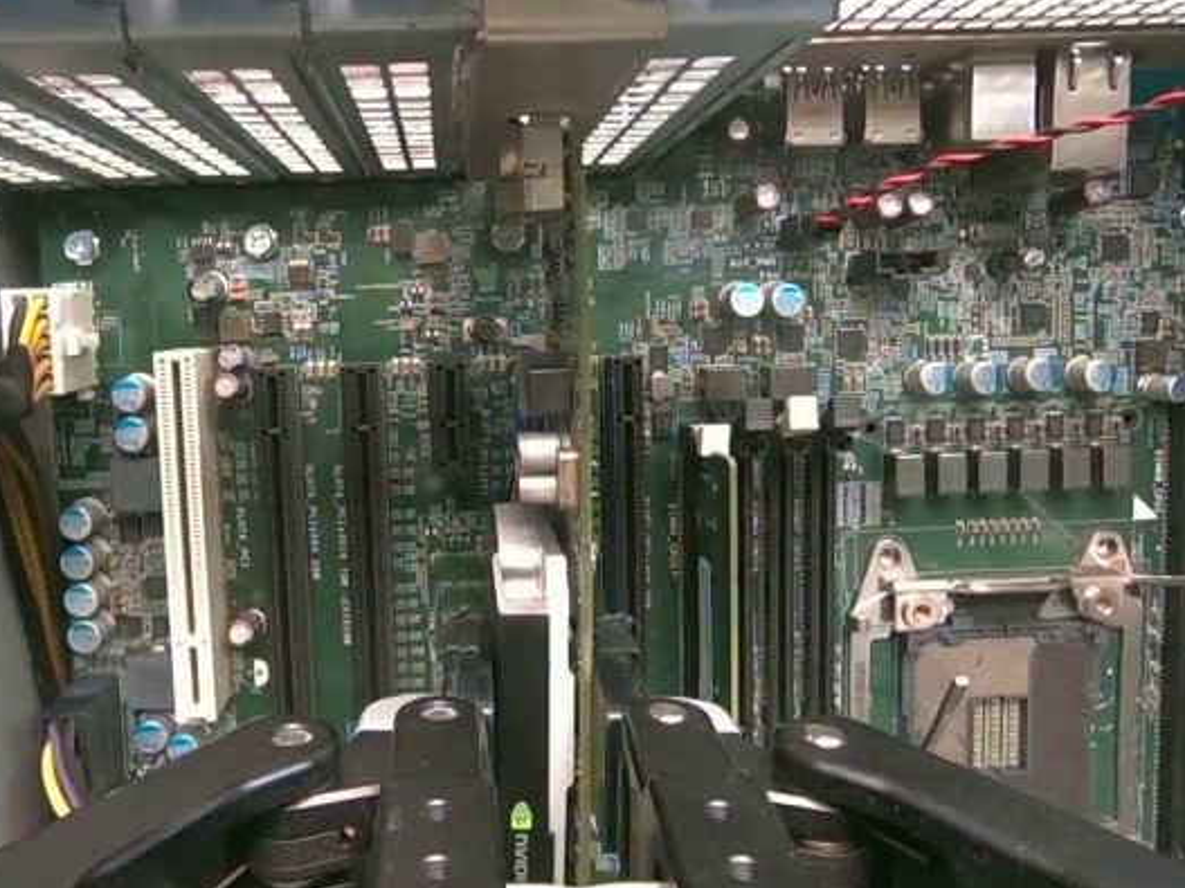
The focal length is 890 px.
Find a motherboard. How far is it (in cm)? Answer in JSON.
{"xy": [880, 428], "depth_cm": 21.7}
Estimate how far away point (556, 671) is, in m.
0.13
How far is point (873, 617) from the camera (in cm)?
22.0
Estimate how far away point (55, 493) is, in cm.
20.9
